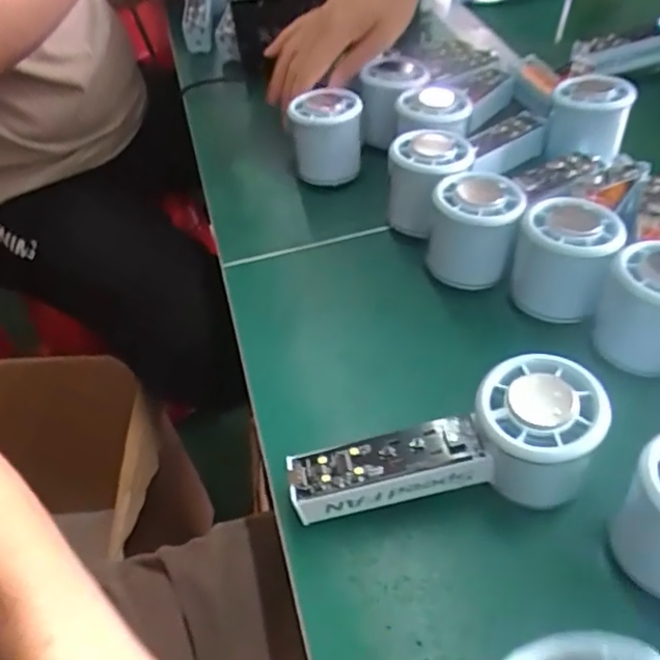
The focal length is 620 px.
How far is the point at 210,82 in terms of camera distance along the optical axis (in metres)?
0.62

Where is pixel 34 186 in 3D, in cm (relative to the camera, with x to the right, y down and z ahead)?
(-34.0, -16.6, 71.7)

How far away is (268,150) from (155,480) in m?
0.42

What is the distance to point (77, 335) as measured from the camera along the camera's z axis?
37.70 inches

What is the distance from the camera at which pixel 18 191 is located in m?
0.71

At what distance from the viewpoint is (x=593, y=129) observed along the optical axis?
0.46m

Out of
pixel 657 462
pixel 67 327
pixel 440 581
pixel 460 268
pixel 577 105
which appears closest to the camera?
pixel 657 462

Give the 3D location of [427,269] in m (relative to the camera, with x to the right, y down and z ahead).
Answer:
(0.067, -0.042, 0.429)

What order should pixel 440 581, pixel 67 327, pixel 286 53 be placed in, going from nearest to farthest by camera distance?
pixel 440 581
pixel 286 53
pixel 67 327

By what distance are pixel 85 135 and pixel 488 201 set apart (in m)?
0.53

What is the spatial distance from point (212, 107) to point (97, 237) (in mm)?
225

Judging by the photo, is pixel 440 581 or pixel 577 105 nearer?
pixel 440 581

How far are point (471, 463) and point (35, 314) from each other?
2.823 ft

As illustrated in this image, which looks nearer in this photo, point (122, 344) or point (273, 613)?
point (273, 613)

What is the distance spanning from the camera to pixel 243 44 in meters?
0.60

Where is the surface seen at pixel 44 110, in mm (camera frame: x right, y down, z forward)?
(-317, -243, 689)

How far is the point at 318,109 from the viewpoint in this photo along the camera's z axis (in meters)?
0.47

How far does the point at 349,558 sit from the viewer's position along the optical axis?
1.014 ft

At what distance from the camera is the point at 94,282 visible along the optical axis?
71.2cm

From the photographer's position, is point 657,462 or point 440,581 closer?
point 657,462

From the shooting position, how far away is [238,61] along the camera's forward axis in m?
0.62

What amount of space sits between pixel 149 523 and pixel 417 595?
50.7 cm

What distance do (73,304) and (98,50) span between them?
296mm
